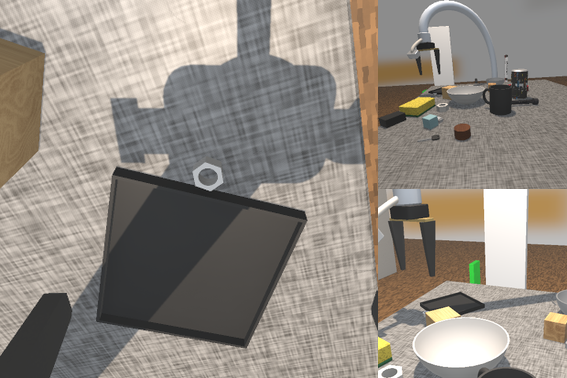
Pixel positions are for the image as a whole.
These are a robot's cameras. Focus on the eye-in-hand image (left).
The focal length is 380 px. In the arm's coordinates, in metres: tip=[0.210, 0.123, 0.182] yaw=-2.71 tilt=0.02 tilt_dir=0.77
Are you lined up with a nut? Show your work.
Nut: at (204, 181)
Going straight down, the gripper lands at: (225, 158)
Error right in the picture ~ -0.012 m
Error up in the picture ~ -0.012 m
Picture right, in the arm's axes = (cos(yaw), sin(yaw)) = (cos(-2.71), sin(-2.71)) = (-0.908, -0.418)
Picture up, in the arm's axes = (-sin(yaw), cos(yaw)) = (0.418, -0.908)
Move = error right * picture right + error up * picture up = -0.012 * (-0.908, -0.418) + (-0.012) * (0.418, -0.908) = (0.006, 0.016) m
Target = tip + move = (0.210, 0.123) + (0.006, 0.016) = (0.216, 0.139) m
Distance to move = sqrt(0.006**2 + 0.016**2) = 0.017 m
Lined up (within 0.02 m)? 0.017 < 0.02, so yes
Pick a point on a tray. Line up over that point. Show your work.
Tray: at (191, 258)
Going straight down, the gripper lands at: (225, 158)
Error right in the picture ~ -0.023 m
Error up in the picture ~ -0.071 m
Picture right, in the arm's axes = (cos(yaw), sin(yaw)) = (cos(-2.71), sin(-2.71)) = (-0.908, -0.418)
Picture up, in the arm's axes = (-sin(yaw), cos(yaw)) = (0.418, -0.908)
Move = error right * picture right + error up * picture up = -0.023 * (-0.908, -0.418) + (-0.071) * (0.418, -0.908) = (-0.009, 0.074) m
Target = tip + move = (0.210, 0.123) + (-0.009, 0.074) = (0.201, 0.197) m
Distance to move = sqrt((-0.009)**2 + 0.074**2) = 0.075 m
Lined up to begin with (within 0.02 m)? 0.075 >= 0.02, so no
